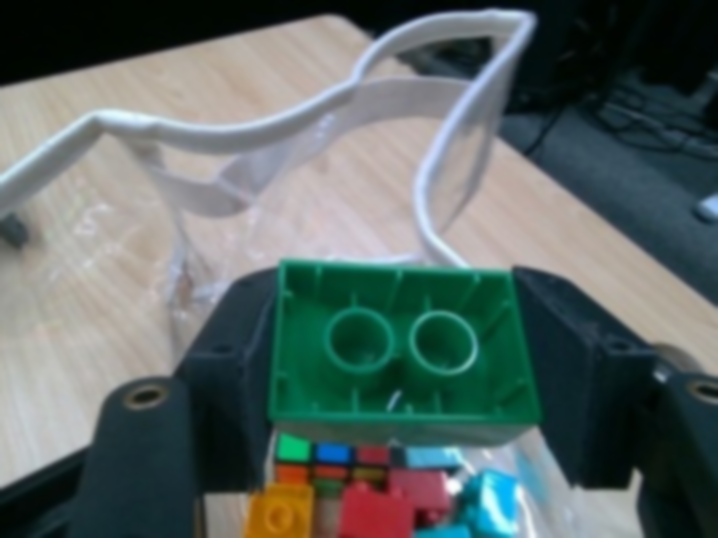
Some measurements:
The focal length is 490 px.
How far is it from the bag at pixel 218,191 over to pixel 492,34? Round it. Around 13 cm.
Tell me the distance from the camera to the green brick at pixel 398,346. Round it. Around 9 cm.
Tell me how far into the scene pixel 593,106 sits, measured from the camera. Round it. Around 157 cm.
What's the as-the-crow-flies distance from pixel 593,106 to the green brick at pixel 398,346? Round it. Around 175 cm.
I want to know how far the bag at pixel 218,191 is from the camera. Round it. Around 19 cm.
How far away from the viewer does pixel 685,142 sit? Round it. Around 167 cm.
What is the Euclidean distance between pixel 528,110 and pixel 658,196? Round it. Around 50 cm.
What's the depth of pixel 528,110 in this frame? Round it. Around 167 cm.
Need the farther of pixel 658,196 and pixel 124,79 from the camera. Pixel 658,196.
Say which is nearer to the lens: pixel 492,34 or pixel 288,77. Pixel 492,34.
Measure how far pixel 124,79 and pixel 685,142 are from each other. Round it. Around 182 cm.
